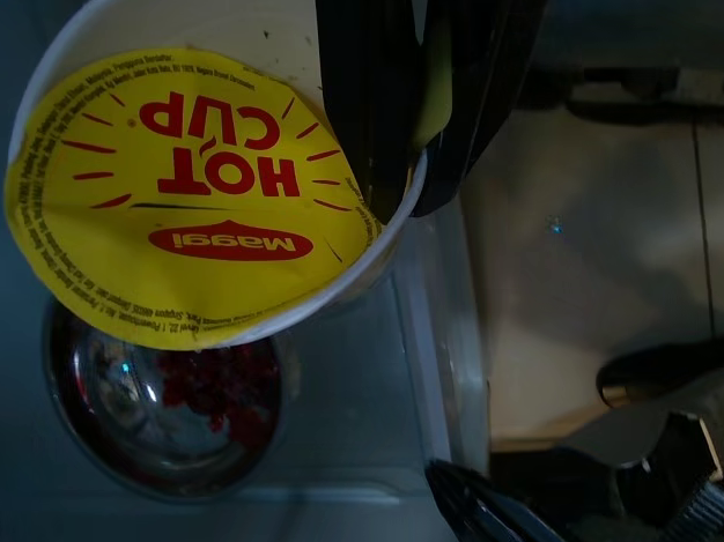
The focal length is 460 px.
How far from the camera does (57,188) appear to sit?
10.1 centimetres

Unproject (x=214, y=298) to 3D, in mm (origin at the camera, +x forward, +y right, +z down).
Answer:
(100, -32, 6)

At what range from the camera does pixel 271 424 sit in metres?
0.303

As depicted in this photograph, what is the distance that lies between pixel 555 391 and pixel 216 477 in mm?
477

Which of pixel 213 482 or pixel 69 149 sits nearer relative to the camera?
pixel 69 149

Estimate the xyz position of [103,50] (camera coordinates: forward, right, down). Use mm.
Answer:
(112, -63, -54)

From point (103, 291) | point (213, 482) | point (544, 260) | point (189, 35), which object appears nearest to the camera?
point (103, 291)

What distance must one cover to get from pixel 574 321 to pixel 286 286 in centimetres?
57.6

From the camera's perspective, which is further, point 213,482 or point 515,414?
point 515,414

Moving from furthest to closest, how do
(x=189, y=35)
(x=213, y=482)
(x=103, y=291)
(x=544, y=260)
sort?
(x=544, y=260) → (x=213, y=482) → (x=189, y=35) → (x=103, y=291)

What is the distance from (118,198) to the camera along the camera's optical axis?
0.356ft

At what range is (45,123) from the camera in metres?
0.103

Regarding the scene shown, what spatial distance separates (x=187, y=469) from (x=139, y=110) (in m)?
0.275

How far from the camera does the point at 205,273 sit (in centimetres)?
10.5

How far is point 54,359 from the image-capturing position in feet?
1.026

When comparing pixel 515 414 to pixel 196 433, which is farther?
pixel 515 414

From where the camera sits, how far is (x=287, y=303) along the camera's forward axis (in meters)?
0.099

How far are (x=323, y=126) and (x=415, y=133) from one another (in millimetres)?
66

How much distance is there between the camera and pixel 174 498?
0.299 meters

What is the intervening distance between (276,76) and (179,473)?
28.2 centimetres

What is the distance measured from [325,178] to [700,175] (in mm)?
587

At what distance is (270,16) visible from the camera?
4.89 inches

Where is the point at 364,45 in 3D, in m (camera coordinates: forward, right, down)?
(0.065, 0.000, -0.032)
